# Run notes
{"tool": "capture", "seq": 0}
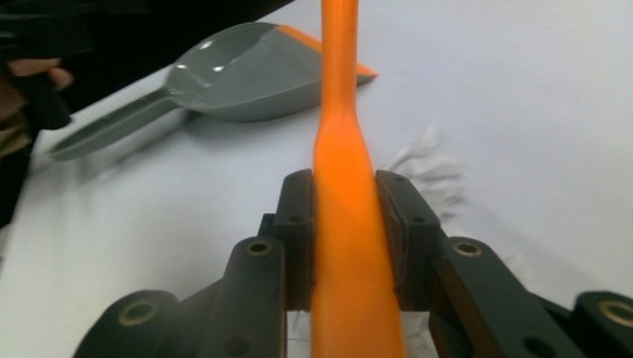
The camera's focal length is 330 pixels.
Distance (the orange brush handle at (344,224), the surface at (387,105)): 6 inches
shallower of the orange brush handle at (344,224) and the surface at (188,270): the orange brush handle at (344,224)
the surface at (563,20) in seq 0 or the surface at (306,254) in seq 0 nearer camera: the surface at (306,254) in seq 0
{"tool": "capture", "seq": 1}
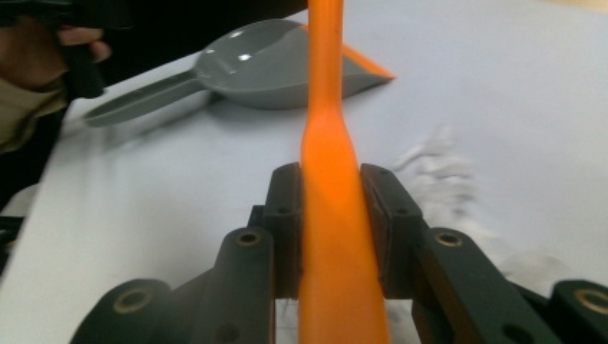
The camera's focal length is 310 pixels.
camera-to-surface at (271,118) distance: 10 inches
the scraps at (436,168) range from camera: 7 inches
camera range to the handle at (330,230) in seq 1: 3 inches
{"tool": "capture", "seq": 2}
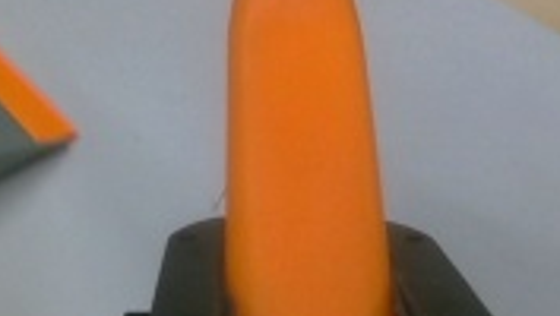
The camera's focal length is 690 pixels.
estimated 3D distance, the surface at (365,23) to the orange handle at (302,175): 8 inches
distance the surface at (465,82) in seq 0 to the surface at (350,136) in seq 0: 6 inches
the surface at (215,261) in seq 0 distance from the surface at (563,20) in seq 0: 12 inches
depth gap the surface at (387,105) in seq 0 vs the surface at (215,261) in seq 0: 2 inches
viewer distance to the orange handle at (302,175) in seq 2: 4 inches
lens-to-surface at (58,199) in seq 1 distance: 10 inches
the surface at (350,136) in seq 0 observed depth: 4 inches
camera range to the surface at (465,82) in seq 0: 9 inches
